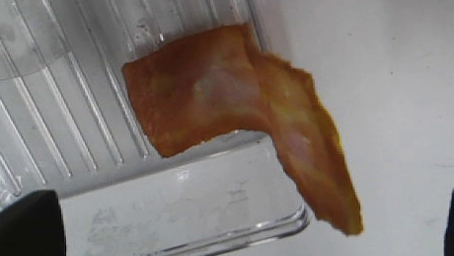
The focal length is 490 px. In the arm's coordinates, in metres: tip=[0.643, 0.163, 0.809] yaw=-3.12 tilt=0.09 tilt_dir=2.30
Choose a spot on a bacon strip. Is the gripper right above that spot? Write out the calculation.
Bacon strip: at (207, 86)
Going straight down, the gripper lands at: (241, 98)
Error right in the picture ≈ -0.013 m
Error up in the picture ≈ 0.004 m
Picture right, in the arm's axes = (cos(yaw), sin(yaw)) = (cos(-3.12), sin(-3.12)) = (-1.000, -0.022)
Picture up, in the arm's axes = (-sin(yaw), cos(yaw)) = (0.022, -1.000)
Move = error right × picture right + error up × picture up = -0.013 × (-1.000, -0.022) + 0.004 × (0.022, -1.000) = (0.013, -0.004) m
Goal = tip + move = (0.643, 0.163) + (0.013, -0.004) = (0.656, 0.159) m
Distance to move = √(0.013² + (-0.004)²) = 0.014 m
Lined up (within 0.02 m)? 0.014 < 0.02, so yes
